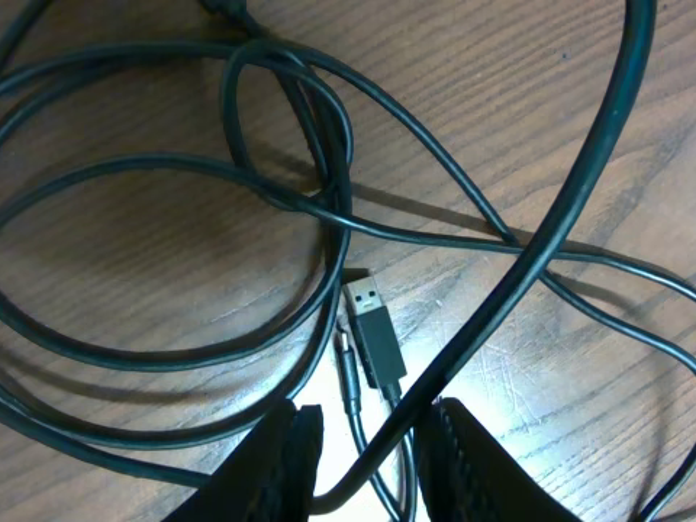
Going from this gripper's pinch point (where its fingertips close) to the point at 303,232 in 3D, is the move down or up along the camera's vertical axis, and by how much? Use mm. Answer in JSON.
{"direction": "up", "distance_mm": 44}

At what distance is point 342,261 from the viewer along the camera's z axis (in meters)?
0.17

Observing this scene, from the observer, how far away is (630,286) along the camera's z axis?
0.20 meters

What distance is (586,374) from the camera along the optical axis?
19.5 centimetres

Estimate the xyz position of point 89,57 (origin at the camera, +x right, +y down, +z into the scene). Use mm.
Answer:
(-85, -67, 157)

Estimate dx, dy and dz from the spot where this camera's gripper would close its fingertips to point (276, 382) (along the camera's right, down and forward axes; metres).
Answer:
(-0.030, 0.011, 0.082)

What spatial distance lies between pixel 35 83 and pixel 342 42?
0.340 feet

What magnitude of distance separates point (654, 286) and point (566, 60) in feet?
0.34

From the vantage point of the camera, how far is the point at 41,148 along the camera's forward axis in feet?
0.52

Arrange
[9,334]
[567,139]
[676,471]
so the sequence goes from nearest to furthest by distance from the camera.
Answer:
[9,334], [567,139], [676,471]

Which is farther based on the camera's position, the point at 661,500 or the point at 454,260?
the point at 661,500

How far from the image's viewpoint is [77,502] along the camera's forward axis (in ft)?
0.56

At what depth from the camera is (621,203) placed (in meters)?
0.19

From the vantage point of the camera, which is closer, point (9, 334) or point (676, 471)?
point (9, 334)

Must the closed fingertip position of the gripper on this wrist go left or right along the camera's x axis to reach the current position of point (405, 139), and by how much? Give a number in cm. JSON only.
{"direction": "right", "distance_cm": 1.9}

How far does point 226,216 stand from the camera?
0.17 m

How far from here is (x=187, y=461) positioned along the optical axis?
0.577ft

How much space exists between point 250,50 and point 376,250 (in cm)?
8.2

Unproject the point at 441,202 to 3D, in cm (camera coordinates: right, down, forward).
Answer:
(3.6, -2.3, 18.0)

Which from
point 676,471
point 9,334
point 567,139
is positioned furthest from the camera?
point 676,471

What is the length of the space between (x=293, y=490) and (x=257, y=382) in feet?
0.32

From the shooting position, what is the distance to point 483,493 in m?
0.06

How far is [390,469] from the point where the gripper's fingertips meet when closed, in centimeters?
10.4

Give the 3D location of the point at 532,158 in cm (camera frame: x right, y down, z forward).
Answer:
(7.3, -4.0, 18.3)

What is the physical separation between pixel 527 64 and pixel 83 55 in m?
0.16

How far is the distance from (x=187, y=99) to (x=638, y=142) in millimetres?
177
